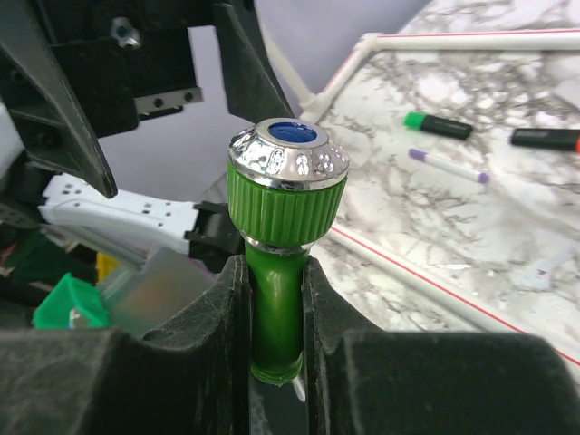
[request] Need depth of the spot at [141, 410] from the camera.
[reply] Roughly 4.0 cm from the viewpoint.
[request] The spot at [516, 219] or the spot at [133, 112]: which one is farther away from the camera?
[reply] The spot at [516, 219] is further away.
[request] Out of the spot at [227, 27] and the spot at [248, 233], which is closer in?
[reply] The spot at [248, 233].
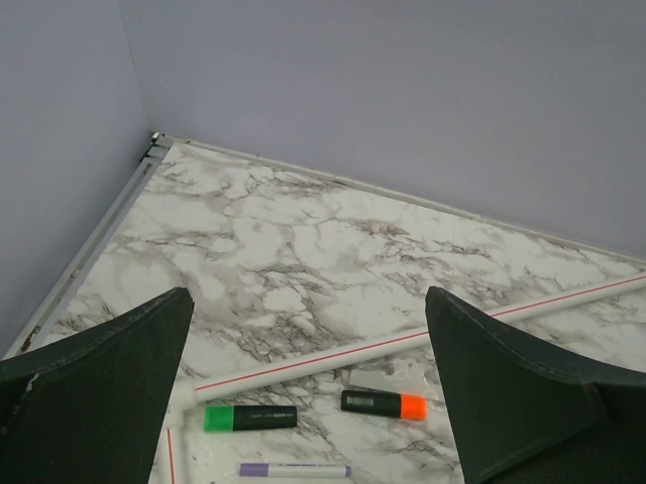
[request] Need depth of the spot at [421, 35] from the camera.
[reply] Roughly 49.9 cm from the viewpoint.
[request] The spot at [237, 53] or the spot at [69, 396]: which one is farther away from the camera?
[reply] The spot at [237, 53] is further away.
[request] Out of the spot at [19, 220] and the spot at [411, 138], which is closer in?
[reply] The spot at [19, 220].
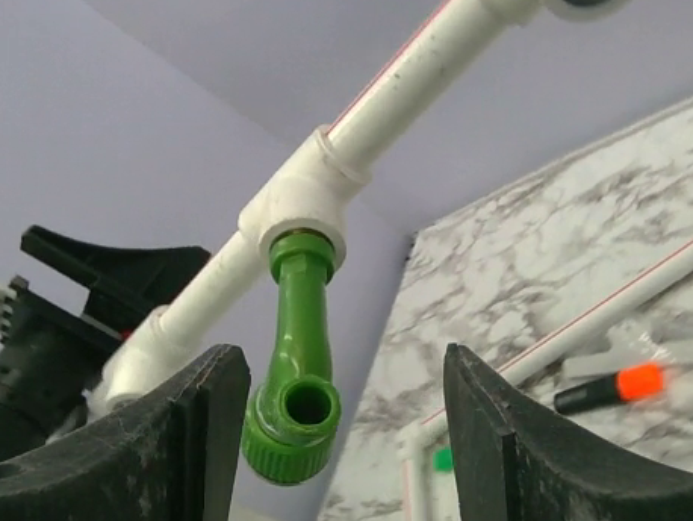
[request] Need depth of the spot at [353, 271] from the camera.
[reply] Roughly 101.7 cm from the viewpoint.
[request] The spot at [138, 224] or the spot at [602, 497]: which one is farther away from the camera?
[reply] The spot at [138, 224] is further away.
[request] Out of the spot at [94, 196] and the spot at [668, 194], which is closer in?
[reply] The spot at [668, 194].
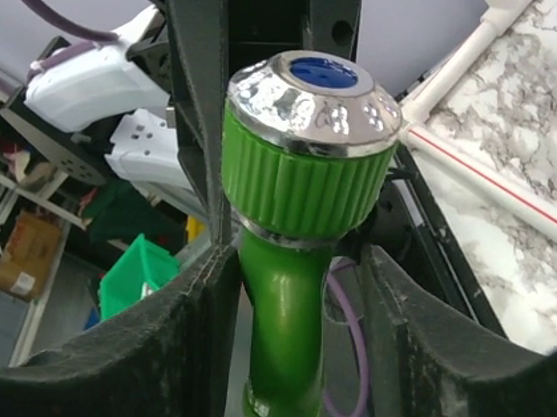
[request] Need depth of the spot at [47, 60] from the camera.
[reply] Roughly 45.7 cm from the viewpoint.
[request] The spot at [431, 86] or the spot at [208, 106]: which one is farther away from the camera?
[reply] The spot at [431, 86] is further away.
[request] Out of the spot at [251, 407] and the spot at [351, 413], which is closer in?
[reply] The spot at [251, 407].
